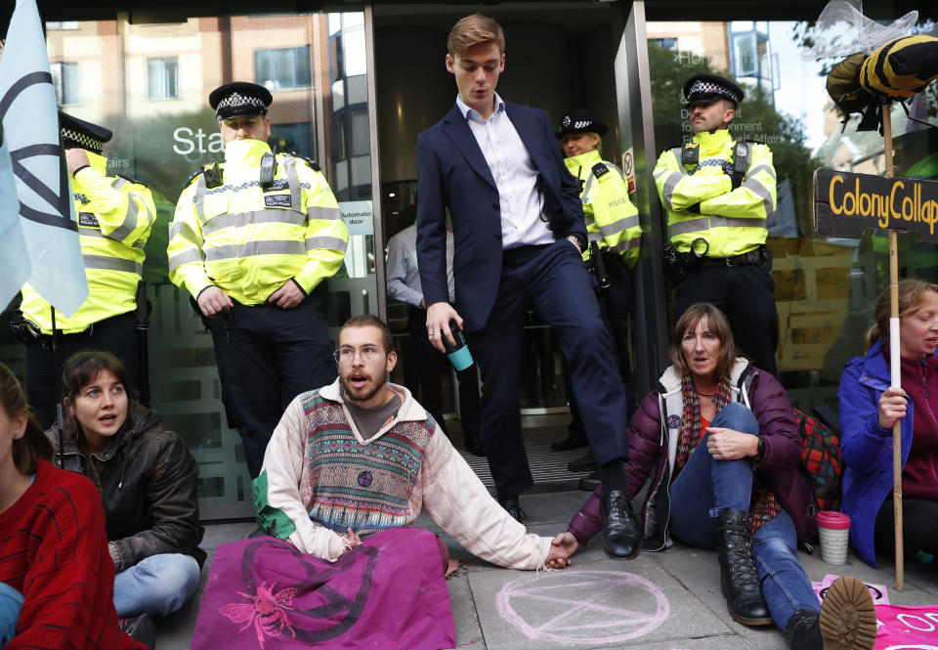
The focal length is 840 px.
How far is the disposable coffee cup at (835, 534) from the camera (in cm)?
347.9
